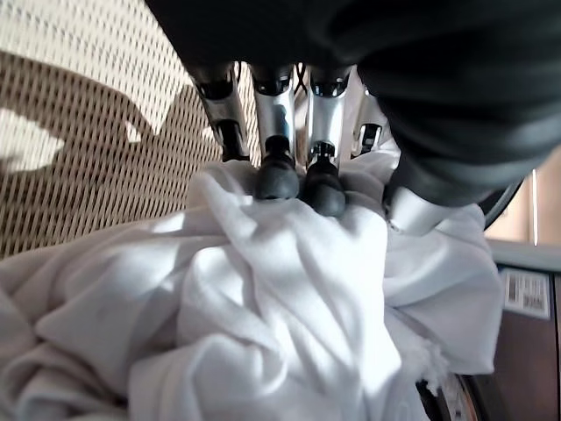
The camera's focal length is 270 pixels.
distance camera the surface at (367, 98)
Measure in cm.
14.8
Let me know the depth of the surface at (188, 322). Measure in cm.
8.2
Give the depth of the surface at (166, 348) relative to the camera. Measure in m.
0.086
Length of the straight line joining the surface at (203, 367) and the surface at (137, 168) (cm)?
24.9
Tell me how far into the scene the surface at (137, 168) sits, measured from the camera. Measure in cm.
26.9
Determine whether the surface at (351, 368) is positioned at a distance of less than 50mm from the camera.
No.
